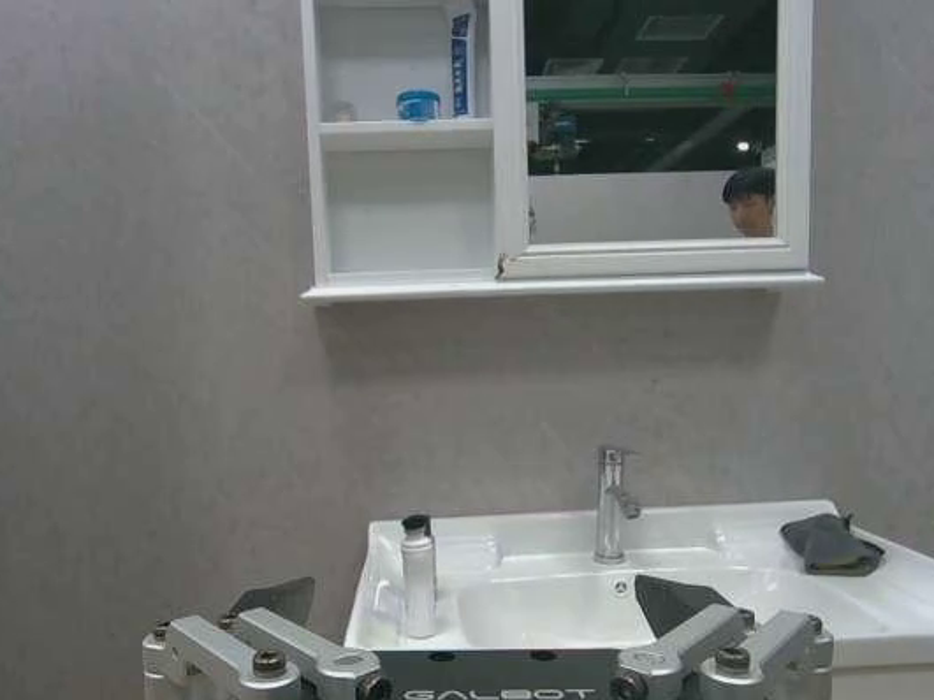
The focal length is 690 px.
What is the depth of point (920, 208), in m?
1.014
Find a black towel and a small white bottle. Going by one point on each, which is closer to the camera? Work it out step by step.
Black towel: pixel (822, 540), depth ≈ 91.9 cm
Small white bottle: pixel (421, 567), depth ≈ 76.8 cm
Depths: 76.8 < 91.9
Closer: small white bottle
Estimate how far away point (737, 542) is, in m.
1.019
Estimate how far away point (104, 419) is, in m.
0.978
